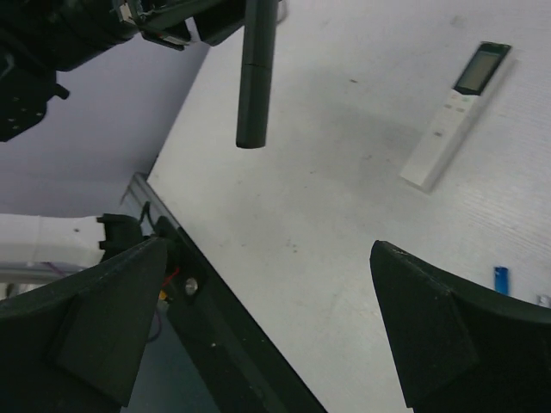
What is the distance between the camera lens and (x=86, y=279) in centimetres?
9.5

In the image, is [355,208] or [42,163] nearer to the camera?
[355,208]

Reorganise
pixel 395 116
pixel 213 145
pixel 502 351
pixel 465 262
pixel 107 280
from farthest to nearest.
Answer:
pixel 213 145 > pixel 395 116 > pixel 465 262 > pixel 107 280 > pixel 502 351

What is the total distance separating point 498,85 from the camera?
32.8 cm

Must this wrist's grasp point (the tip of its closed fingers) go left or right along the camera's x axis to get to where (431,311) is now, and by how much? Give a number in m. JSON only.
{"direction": "right", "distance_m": 0.047}

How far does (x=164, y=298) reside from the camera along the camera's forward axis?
1.990ft

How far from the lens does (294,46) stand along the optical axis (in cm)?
53.6

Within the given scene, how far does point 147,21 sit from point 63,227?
0.362m

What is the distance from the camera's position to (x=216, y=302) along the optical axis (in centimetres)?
52.9

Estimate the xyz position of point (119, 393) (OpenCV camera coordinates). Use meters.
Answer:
(-0.048, 0.059, 0.104)

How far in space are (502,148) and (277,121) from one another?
30.7 cm

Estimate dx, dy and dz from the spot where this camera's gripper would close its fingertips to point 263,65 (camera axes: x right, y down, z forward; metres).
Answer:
(-0.004, -0.113, 0.079)

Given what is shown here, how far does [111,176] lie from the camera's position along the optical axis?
2.548ft

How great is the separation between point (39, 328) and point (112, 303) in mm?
31

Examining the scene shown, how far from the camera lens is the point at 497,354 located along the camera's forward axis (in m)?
0.066

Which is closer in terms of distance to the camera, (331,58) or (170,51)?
(331,58)

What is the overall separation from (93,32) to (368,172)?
0.305 metres

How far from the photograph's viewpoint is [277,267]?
0.465 metres

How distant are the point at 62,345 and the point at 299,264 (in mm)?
376

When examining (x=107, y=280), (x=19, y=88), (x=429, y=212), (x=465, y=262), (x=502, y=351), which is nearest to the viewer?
(x=502, y=351)

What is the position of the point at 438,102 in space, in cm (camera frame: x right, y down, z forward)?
(17.9, -11.1, 36.4)

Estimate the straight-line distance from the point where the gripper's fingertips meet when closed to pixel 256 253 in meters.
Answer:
0.352

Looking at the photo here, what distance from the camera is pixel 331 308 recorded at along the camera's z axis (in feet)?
1.302

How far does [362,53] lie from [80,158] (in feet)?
1.983

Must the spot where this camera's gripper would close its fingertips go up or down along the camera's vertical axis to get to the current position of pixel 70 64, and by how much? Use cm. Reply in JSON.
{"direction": "up", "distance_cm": 14.0}

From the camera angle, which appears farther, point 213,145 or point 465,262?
point 213,145

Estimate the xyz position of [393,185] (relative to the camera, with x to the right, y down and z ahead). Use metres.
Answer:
(0.134, -0.022, 0.379)
